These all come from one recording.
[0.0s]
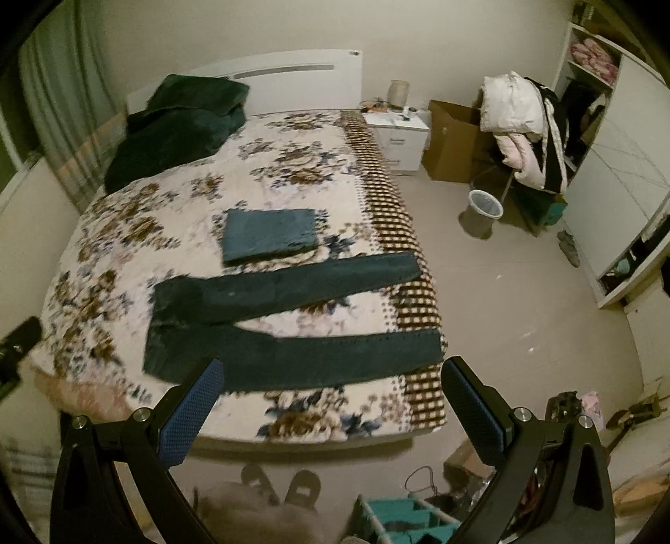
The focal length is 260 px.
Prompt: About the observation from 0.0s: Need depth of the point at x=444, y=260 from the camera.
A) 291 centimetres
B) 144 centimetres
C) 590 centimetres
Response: B)

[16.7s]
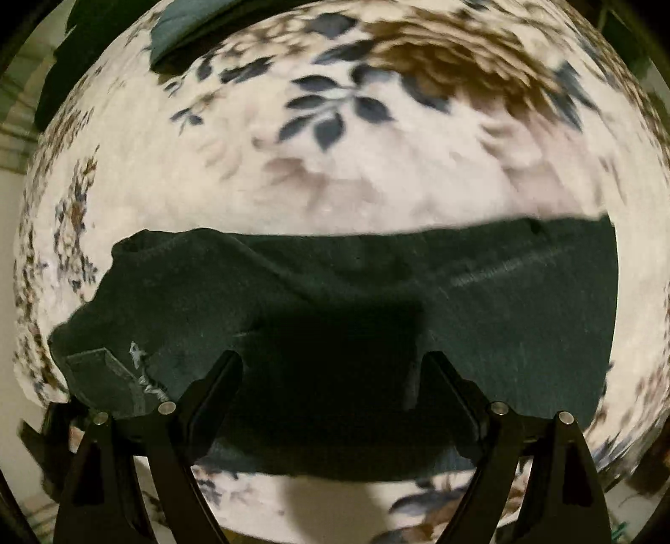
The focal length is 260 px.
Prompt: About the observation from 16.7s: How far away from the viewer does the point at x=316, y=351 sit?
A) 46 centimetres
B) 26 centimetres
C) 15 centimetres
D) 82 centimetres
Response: C)

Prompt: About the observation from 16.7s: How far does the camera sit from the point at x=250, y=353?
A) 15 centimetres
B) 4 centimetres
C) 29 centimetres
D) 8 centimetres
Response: A)

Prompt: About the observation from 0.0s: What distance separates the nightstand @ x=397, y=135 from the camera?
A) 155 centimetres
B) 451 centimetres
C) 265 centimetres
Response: A)

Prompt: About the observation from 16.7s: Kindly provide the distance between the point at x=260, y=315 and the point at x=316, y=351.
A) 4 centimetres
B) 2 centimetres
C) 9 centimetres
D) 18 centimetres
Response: A)

